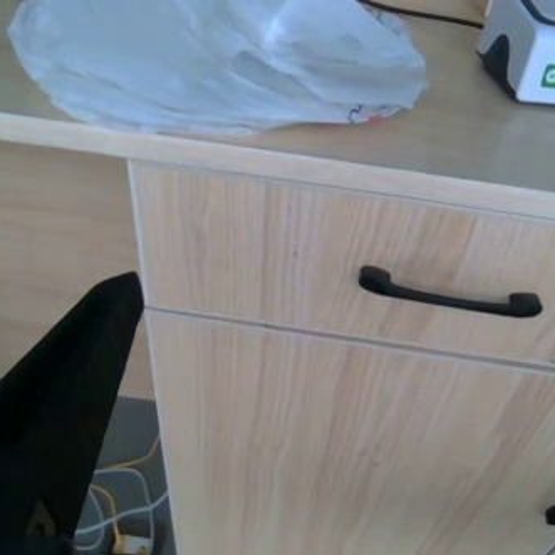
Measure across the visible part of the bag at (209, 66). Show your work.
True span ≈ 26.2 cm
Edge pixels: (24, 66), (423, 66)
Span in pixels = 423 - 24 = 399 px
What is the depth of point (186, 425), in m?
0.481
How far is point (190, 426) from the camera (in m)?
0.482
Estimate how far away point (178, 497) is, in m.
0.587
